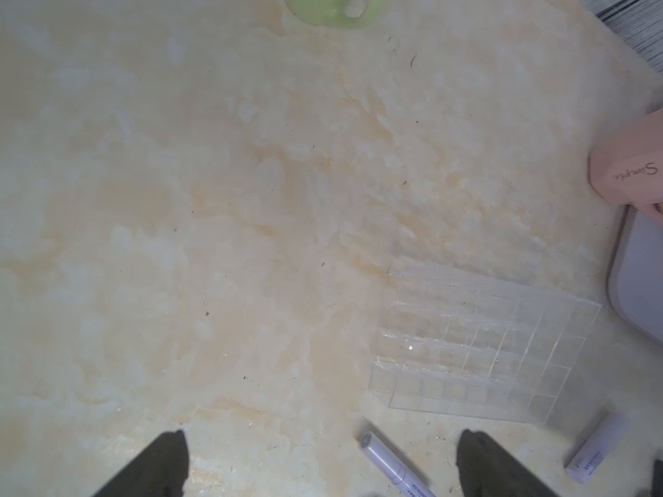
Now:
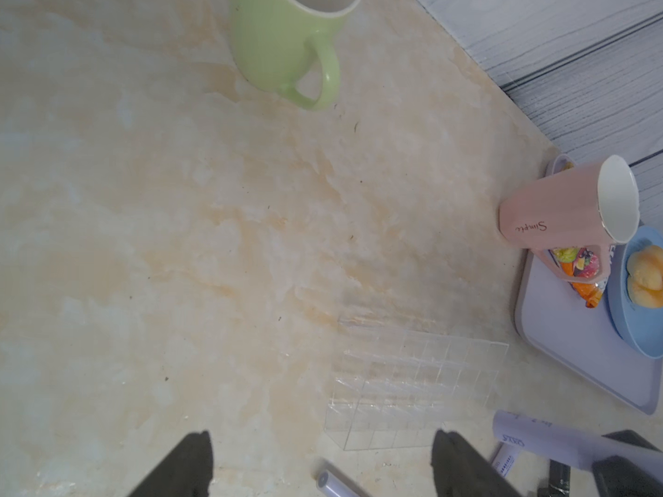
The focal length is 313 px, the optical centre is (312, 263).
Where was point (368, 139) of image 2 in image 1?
[426, 76]
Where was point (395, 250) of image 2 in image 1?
[456, 199]
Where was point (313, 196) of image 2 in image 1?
[361, 136]
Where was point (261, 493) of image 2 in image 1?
[300, 444]
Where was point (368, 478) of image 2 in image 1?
[418, 449]
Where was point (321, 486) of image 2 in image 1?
[364, 447]
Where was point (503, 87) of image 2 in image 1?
[599, 14]
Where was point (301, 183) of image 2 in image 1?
[348, 122]
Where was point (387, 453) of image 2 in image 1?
[441, 424]
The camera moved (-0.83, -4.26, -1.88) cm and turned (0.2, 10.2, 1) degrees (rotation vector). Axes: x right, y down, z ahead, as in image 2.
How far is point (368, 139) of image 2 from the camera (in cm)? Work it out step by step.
In image 1: (426, 76)
Lens distortion: small, but non-square pixels can throw off triangulation
Depth ≈ 32.0 cm
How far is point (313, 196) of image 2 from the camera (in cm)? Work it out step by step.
In image 1: (361, 136)
Lens distortion: small, but non-square pixels can throw off triangulation
Depth ≈ 29.0 cm
